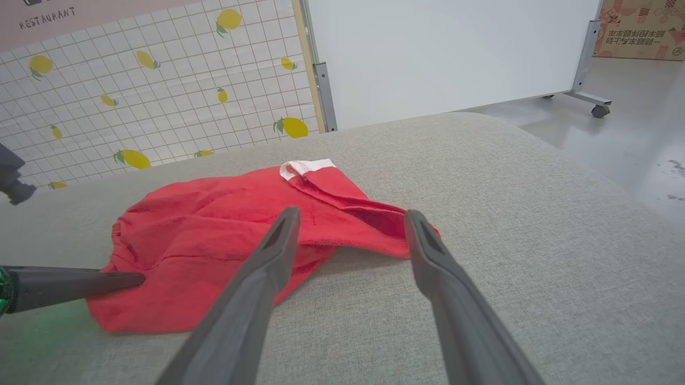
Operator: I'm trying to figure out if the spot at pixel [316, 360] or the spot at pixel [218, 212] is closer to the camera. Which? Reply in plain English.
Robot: Depth-wise, of the spot at pixel [316, 360] and the spot at pixel [218, 212], the nearer is the spot at pixel [316, 360].
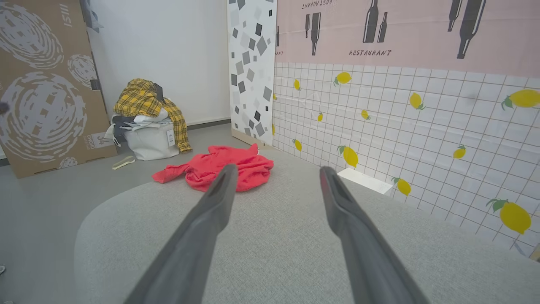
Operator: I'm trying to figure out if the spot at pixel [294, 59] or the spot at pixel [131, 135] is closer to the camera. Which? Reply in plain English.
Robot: Depth-wise, of the spot at pixel [294, 59] and the spot at pixel [131, 135], the nearer is the spot at pixel [294, 59].
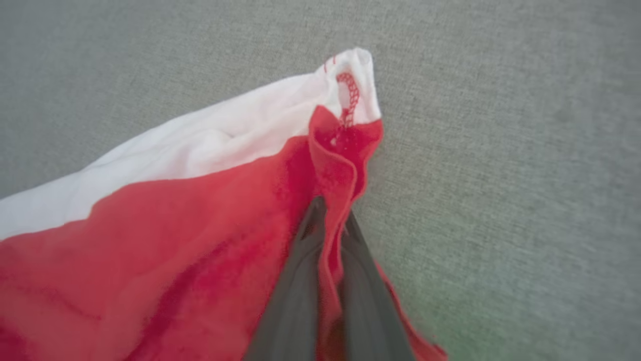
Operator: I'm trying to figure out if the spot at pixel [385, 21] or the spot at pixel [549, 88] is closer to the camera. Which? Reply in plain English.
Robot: Depth-wise, of the spot at pixel [385, 21] and the spot at pixel [549, 88], the nearer is the spot at pixel [549, 88].
